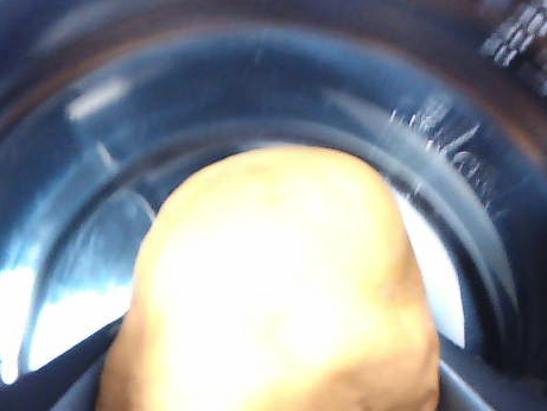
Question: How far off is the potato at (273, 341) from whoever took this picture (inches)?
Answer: I'd estimate 3.0 in.

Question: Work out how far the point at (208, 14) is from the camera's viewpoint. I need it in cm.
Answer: That's 13.4 cm.

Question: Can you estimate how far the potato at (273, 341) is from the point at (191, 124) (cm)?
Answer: Roughly 9.5 cm.

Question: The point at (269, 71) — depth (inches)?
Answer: Maybe 5.8 in.

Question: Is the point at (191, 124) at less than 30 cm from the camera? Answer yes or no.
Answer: Yes

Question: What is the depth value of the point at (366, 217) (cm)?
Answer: About 8.7 cm.

